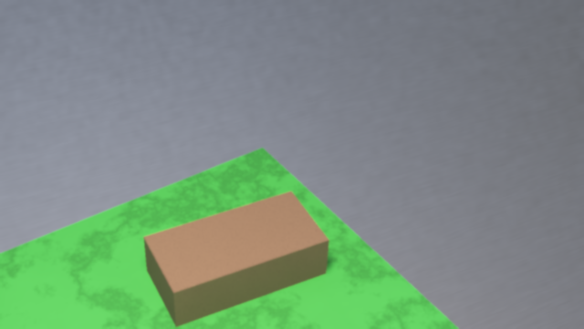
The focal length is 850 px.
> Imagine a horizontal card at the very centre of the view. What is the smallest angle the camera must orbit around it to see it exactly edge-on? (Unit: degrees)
39
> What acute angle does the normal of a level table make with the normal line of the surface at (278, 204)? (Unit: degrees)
0
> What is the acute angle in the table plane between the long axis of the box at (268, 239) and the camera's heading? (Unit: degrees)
61
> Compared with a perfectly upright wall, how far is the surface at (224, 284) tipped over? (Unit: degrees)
0
